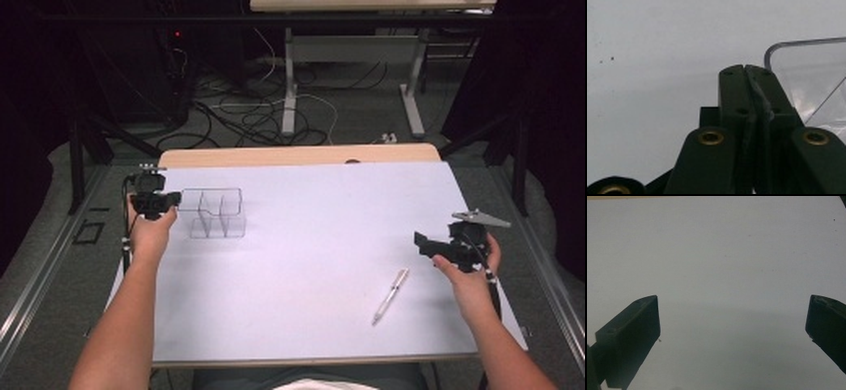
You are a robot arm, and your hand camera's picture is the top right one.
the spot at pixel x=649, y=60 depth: 0.22 m
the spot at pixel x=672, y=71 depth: 0.22 m
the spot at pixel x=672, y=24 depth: 0.23 m
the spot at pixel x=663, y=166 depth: 0.19 m
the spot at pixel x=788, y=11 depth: 0.24 m
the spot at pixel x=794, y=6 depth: 0.24 m
